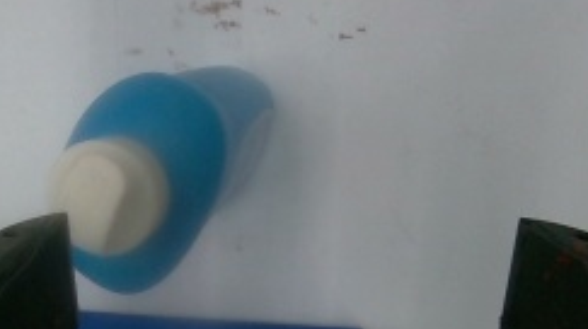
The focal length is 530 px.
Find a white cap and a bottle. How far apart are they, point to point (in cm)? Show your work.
White cap: at (112, 192), depth ≈ 13.6 cm
Bottle: at (168, 136), depth ≈ 16.0 cm
Gap in the image plane ≈ 2.1 cm
Depth gap = 16.0 - 13.6 = 2.4 cm
Straight-line distance = sqrt(gap in the image plane^2 + depth gap^2) = sqrt(2.1^2 + 2.4^2) = 3.2 cm
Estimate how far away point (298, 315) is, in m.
0.346
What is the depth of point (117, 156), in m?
0.138
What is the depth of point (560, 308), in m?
0.083
